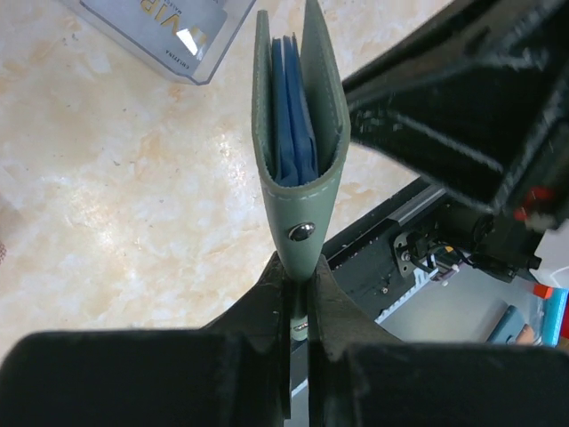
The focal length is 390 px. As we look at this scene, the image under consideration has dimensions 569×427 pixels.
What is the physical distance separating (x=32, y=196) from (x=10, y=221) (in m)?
0.023

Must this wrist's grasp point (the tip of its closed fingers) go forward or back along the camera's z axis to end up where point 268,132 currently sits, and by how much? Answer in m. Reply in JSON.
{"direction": "back", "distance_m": 0.051}

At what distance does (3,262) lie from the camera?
0.276 m

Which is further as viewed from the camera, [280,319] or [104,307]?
[104,307]

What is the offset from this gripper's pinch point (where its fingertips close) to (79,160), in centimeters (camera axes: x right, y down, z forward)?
(-15.4, -5.8, 13.4)

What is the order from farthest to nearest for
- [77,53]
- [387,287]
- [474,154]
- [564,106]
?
[387,287] > [77,53] > [474,154] > [564,106]

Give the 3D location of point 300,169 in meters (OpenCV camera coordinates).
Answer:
(0.004, -0.010, 0.092)

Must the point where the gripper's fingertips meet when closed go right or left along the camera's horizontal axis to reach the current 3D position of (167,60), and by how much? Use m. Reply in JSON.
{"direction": "left", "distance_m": 0.084}

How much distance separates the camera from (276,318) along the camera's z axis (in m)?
0.084

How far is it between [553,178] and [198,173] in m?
0.268

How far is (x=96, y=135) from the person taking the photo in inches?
11.17

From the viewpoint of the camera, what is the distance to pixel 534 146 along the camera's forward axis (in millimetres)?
113

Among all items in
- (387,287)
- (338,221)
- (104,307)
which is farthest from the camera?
(387,287)

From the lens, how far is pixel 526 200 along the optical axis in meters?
0.129

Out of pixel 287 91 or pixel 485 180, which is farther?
pixel 485 180

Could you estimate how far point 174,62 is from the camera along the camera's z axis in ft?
0.865

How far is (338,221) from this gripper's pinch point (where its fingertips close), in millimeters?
292

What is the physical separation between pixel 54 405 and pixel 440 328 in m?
0.667

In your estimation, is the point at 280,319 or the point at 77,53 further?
the point at 77,53

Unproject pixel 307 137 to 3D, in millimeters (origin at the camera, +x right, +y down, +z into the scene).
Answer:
(6, -19, 97)

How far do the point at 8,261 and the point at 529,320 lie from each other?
0.916 m

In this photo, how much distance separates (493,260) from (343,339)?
42.2cm

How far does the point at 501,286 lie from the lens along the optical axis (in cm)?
68.9

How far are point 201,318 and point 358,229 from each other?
20.8 cm

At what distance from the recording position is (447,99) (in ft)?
0.414

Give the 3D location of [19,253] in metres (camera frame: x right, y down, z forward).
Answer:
(-0.190, 0.028, 0.280)

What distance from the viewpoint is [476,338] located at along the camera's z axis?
2.273 feet
